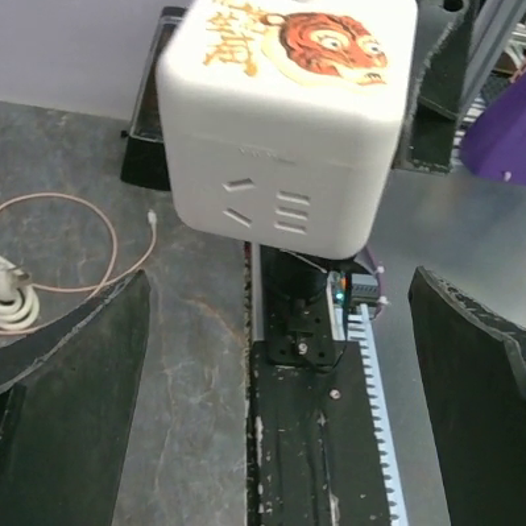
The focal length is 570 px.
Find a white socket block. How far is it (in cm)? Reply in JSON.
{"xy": [285, 63], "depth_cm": 12.6}
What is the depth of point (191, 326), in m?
0.567
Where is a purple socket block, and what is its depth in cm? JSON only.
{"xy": [502, 150], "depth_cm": 82.5}
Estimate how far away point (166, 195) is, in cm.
68.1
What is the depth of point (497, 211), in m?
0.815
